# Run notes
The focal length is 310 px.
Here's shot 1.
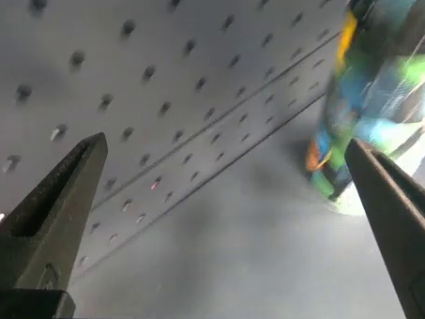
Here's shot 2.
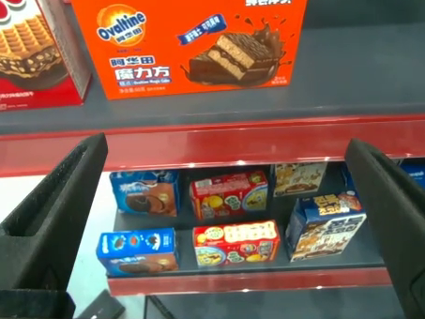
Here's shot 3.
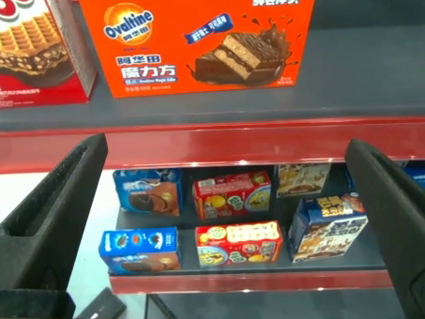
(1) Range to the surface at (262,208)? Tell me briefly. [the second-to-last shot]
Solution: Roughly 61.8 cm from the viewpoint.
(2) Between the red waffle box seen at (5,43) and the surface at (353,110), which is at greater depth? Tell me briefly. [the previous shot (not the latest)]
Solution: Probably the surface at (353,110).
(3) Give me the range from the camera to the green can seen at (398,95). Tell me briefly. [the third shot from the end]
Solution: 13.7 cm.
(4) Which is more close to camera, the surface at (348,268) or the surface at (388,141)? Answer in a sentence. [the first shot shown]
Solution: The surface at (388,141) is in front.
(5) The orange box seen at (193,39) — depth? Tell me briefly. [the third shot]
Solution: Estimated at 23.8 cm.
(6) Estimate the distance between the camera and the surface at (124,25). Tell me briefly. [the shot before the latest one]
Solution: About 22.3 cm.
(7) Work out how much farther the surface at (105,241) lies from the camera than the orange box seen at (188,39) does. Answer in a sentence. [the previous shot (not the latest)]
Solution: My estimate is 28.8 cm.
